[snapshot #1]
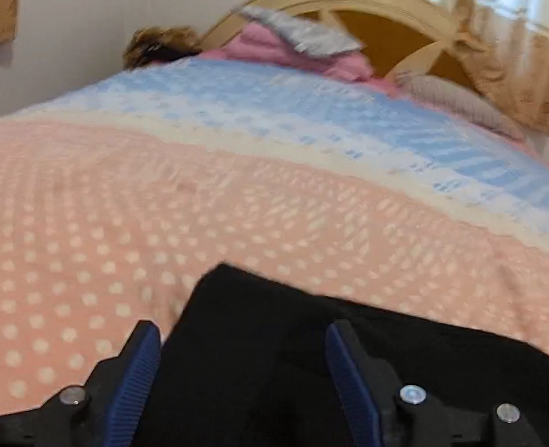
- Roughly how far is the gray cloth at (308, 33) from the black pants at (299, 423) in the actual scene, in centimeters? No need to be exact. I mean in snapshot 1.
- about 132 cm
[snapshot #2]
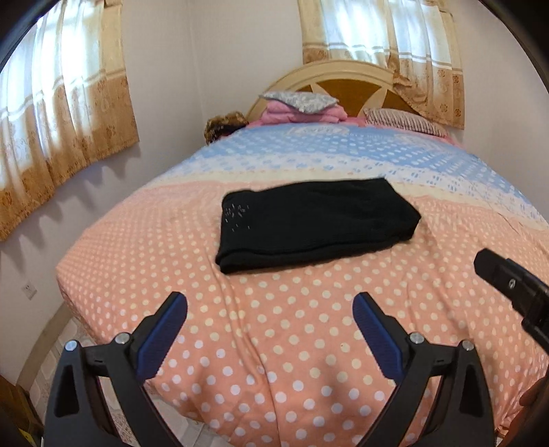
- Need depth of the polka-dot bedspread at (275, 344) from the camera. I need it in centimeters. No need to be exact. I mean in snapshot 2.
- about 16 cm
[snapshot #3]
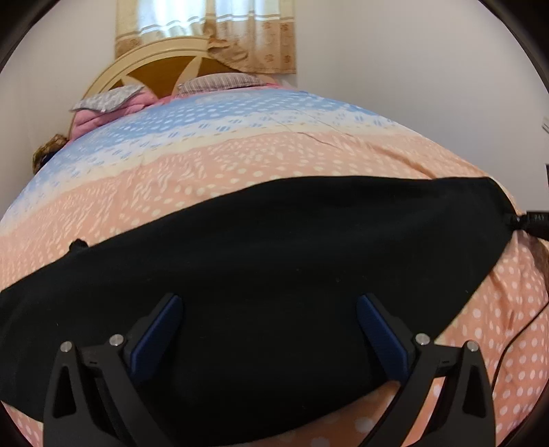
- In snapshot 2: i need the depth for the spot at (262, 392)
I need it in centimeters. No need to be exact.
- about 13 cm
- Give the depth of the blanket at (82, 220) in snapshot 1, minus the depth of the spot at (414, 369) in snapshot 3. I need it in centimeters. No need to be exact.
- 19 cm
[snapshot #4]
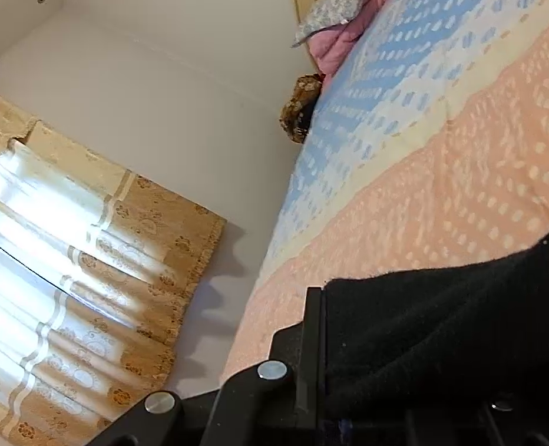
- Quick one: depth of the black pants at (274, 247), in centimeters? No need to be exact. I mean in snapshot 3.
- about 12 cm
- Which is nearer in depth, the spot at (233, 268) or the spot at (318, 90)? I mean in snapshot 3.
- the spot at (233, 268)
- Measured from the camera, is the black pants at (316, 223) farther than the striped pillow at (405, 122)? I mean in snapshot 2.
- no
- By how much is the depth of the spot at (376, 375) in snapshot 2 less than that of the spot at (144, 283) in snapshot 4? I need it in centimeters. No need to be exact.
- 146 cm
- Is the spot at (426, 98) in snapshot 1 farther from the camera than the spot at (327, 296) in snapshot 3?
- yes
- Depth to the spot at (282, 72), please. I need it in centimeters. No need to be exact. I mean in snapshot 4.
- about 200 cm
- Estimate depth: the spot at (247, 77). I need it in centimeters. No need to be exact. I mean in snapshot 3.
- about 118 cm
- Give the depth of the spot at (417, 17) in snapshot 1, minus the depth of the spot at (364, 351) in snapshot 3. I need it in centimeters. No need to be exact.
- 131 cm
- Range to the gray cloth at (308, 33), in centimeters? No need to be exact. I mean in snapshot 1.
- about 118 cm
